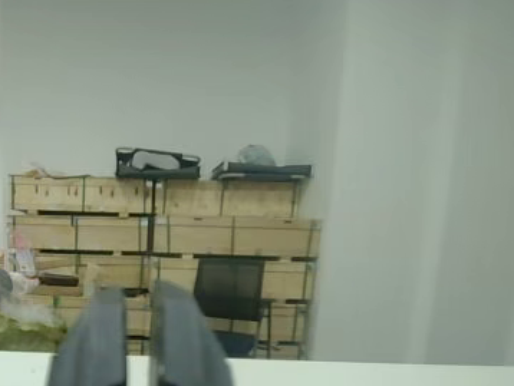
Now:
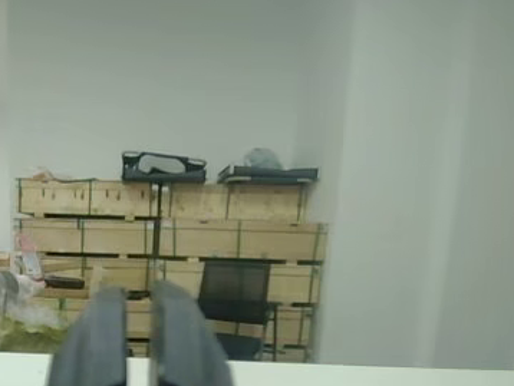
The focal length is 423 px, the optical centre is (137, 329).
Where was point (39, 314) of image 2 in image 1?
[33, 312]
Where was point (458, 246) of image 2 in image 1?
[451, 242]
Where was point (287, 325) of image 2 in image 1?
[281, 321]
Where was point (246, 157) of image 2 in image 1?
[240, 153]
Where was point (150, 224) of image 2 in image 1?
[144, 221]
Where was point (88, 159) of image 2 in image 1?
[80, 156]
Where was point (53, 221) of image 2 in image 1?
[47, 218]
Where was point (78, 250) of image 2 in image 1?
[72, 247]
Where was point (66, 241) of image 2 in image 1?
[60, 238]
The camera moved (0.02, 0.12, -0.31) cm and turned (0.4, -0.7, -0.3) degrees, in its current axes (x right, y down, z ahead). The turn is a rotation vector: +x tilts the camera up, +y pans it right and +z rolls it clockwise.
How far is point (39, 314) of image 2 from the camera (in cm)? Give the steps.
Same point in image 1: (33, 312)
Lens distortion: small
With the camera's turn undone = (33, 312) rotated by (-0.4, 0.7, 0.3) degrees = (39, 314)
Shift in x = 39 - 39 = 0 px, too small to triangulate
Estimated depth ≈ 270.1 cm
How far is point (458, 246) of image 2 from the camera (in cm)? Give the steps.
Same point in image 1: (451, 242)
Lens distortion: small
With the camera's turn undone = (451, 242) rotated by (-0.4, 0.7, 0.3) degrees = (459, 246)
Shift in x = 459 - 458 = 1 px, too small to triangulate
Estimated depth ≈ 253.5 cm
